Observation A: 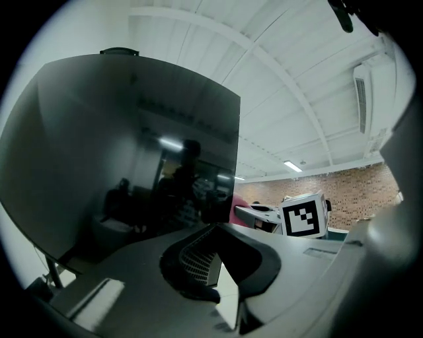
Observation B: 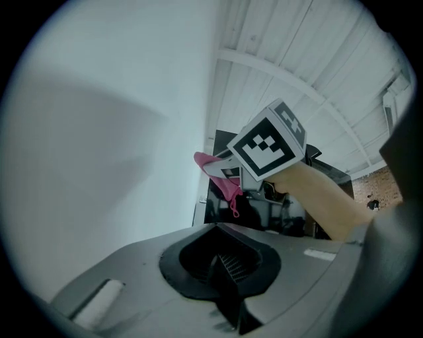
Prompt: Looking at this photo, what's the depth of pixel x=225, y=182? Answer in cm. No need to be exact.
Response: 22

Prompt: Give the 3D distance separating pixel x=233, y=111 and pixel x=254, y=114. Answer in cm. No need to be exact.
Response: 35

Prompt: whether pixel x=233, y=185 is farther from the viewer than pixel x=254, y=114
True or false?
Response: false

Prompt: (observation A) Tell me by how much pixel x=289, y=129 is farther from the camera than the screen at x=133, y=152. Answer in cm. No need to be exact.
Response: 164

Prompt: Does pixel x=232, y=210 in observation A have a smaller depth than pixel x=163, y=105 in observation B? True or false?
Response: false

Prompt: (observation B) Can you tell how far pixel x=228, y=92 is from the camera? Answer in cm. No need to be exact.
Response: 119

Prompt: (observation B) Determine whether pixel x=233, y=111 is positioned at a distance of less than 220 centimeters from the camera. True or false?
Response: true

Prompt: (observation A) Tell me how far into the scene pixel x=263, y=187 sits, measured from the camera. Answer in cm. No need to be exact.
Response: 471

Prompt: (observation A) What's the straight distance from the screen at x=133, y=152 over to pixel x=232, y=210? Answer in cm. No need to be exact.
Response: 26

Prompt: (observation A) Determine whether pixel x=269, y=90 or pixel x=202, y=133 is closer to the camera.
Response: pixel x=202, y=133

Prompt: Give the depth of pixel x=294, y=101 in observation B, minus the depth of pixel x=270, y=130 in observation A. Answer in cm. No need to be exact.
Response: -96

